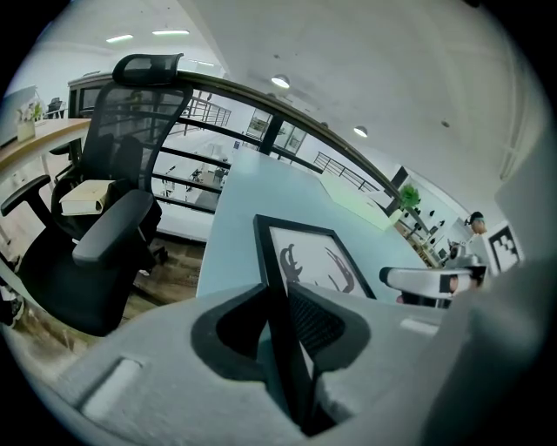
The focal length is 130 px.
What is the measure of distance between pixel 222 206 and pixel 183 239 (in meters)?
0.76

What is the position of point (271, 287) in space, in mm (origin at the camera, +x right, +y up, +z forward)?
(-7, -65, 118)

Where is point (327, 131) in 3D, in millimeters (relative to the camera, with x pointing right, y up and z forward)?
(271, 491, 607)

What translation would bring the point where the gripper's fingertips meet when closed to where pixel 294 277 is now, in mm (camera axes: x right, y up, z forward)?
(9, -4, 16)

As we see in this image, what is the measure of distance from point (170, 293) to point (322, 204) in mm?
828

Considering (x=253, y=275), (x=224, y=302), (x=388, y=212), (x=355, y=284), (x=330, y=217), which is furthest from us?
(x=388, y=212)

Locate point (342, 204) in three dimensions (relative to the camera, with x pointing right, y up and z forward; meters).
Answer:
(0.235, 0.061, 0.447)

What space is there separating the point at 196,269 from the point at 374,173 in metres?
1.38

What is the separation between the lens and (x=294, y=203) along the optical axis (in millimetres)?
282

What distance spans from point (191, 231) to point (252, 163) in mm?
658

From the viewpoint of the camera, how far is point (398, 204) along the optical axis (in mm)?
1077

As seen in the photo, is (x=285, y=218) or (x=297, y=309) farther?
(x=285, y=218)

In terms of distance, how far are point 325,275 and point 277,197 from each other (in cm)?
17.6

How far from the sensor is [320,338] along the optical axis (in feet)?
0.21

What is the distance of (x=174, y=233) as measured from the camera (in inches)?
26.91

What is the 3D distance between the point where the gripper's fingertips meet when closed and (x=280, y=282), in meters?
0.01

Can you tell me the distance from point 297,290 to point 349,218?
0.37 meters

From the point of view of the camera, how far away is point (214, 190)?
74.5cm

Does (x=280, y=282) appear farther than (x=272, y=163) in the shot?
No

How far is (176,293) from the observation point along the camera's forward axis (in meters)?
0.54

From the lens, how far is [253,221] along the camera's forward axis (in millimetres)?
169

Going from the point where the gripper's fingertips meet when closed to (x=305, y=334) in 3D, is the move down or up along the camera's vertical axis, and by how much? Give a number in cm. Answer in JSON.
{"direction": "down", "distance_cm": 3.2}

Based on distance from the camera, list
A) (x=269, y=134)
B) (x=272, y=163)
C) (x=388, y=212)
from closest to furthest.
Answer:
(x=272, y=163) < (x=269, y=134) < (x=388, y=212)

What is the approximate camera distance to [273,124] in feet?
1.86

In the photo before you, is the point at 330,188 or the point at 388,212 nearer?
the point at 330,188

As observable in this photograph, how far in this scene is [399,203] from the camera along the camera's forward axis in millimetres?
1072

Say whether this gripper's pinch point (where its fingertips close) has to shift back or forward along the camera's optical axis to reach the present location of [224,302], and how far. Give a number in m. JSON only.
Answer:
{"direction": "back", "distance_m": 0.040}
